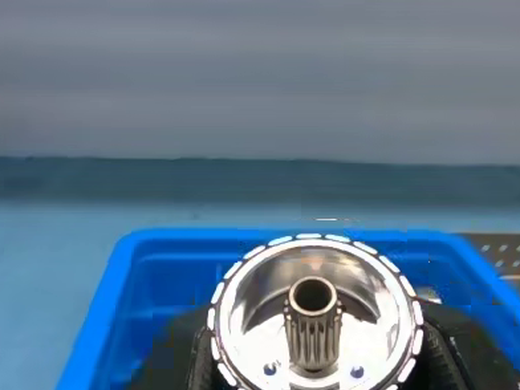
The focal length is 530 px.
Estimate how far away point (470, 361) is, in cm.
7.0
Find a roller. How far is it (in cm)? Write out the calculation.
Location: (313, 341)
Opposite edges: (224, 384), (417, 301)
Span in pixels = √((417 − 224)² + (384 − 301)²) = 210 px
Real span ≈ 3.3 cm
Depth = focal length × real span / span in pixels = 530 × 3.3 / 210 = 8.3 cm
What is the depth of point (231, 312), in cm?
8.3
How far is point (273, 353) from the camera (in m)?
0.08
